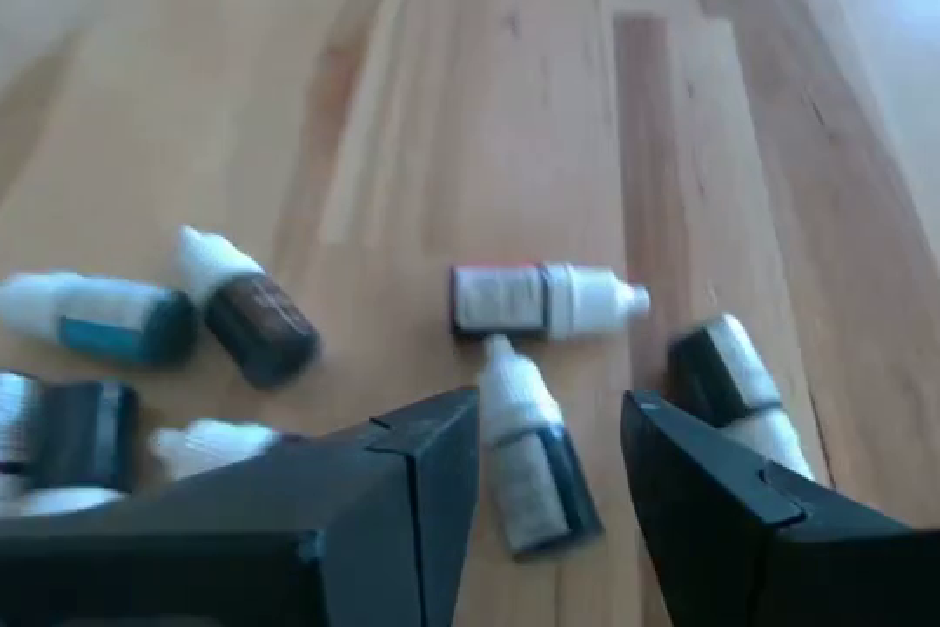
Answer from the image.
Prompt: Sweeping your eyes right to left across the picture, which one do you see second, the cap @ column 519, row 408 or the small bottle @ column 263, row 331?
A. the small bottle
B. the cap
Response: A

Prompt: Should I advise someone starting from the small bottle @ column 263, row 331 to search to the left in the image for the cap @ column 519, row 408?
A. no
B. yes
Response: A

